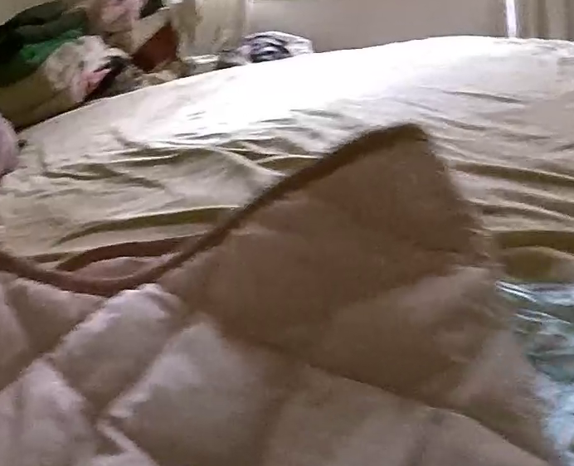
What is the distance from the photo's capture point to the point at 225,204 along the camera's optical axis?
59.0 cm

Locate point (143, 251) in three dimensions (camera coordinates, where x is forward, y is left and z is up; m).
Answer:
(0.556, 0.161, -0.015)

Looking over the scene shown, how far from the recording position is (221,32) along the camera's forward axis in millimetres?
2310

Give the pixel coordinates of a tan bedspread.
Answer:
(432, 130)

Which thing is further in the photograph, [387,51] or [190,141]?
[387,51]

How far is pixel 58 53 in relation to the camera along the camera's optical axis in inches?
67.11

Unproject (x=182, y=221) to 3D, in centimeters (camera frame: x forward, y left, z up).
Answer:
(59.1, 12.3, 1.6)

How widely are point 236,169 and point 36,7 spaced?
5.616 ft

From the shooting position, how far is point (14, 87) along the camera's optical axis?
1672 millimetres

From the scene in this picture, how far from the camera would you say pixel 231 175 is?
0.668 m

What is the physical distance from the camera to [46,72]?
5.452 ft

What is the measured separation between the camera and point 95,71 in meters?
1.798

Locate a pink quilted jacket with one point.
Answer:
[241,463]

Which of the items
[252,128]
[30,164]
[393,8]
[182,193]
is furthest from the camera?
[393,8]

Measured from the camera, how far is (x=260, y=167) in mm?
669

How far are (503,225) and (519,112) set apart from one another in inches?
14.51

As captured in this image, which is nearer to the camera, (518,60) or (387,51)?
(518,60)

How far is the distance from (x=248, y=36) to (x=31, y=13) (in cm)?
103.1

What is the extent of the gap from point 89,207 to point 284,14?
6.643 ft
